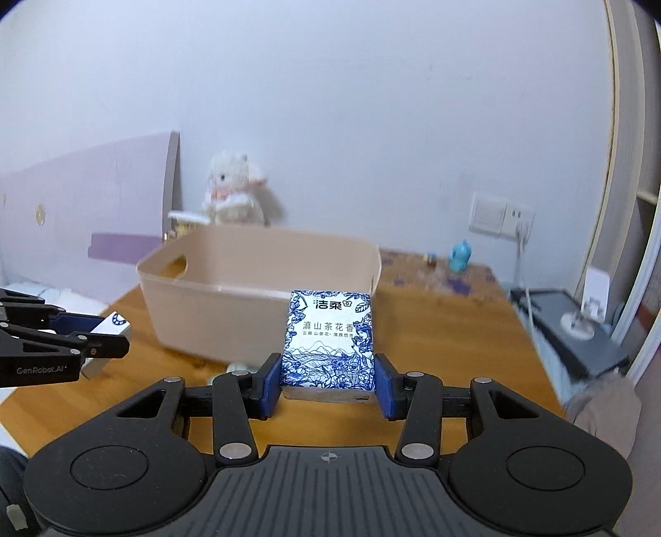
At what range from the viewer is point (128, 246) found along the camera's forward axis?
791 mm

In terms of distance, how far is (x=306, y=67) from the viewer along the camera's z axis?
602 mm

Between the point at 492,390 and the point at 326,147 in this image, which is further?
the point at 326,147

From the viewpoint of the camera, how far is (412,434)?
6.4 cm

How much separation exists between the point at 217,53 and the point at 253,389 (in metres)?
0.876

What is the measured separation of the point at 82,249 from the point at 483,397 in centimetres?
122.1

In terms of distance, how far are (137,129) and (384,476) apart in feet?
3.469

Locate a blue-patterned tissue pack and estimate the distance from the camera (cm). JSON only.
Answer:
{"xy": [329, 339], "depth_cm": 14.5}

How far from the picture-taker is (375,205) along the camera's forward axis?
0.739 m

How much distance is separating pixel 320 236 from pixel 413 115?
0.410m

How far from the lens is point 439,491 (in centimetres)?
4.5

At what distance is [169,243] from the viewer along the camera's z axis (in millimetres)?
416

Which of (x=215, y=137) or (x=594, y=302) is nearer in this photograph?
(x=594, y=302)

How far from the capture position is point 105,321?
0.681 ft

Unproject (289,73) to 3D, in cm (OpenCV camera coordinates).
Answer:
(-10.0, -53.0, 61.4)

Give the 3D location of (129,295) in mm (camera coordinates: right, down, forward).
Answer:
(-385, 8, 503)

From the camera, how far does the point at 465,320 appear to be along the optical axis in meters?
0.509

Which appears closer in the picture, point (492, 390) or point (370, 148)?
point (492, 390)
